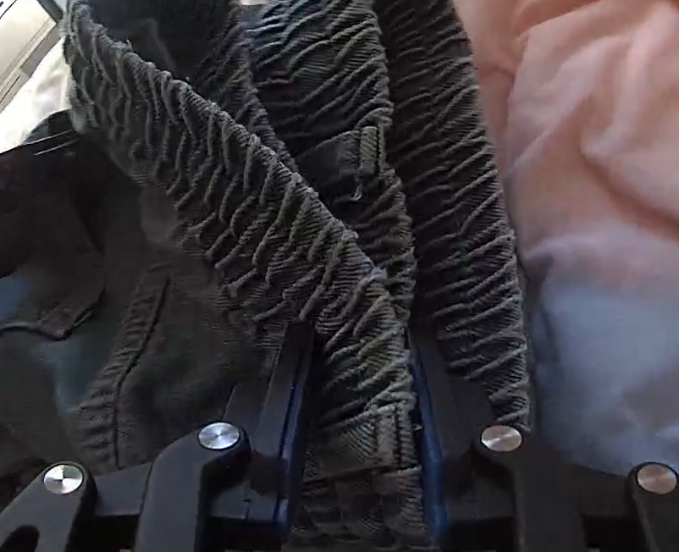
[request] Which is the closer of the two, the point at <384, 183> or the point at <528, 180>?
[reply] the point at <384, 183>
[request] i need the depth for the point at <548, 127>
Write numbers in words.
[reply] seventeen centimetres
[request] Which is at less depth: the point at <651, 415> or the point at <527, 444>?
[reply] the point at <527, 444>
